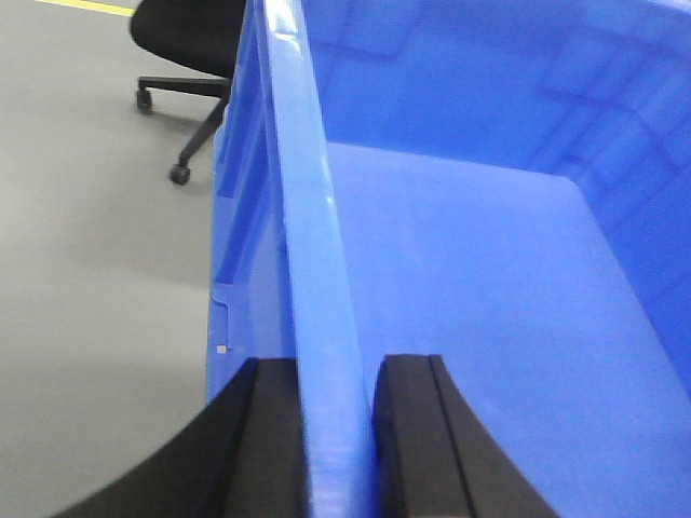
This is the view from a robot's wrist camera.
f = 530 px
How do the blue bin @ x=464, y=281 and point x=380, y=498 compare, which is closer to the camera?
point x=380, y=498
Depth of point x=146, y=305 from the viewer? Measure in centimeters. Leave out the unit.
117.0
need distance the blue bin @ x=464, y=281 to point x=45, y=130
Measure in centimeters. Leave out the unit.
136.9
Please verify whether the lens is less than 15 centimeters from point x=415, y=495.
yep
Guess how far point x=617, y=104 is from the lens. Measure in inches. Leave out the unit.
14.9
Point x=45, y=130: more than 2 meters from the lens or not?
nope
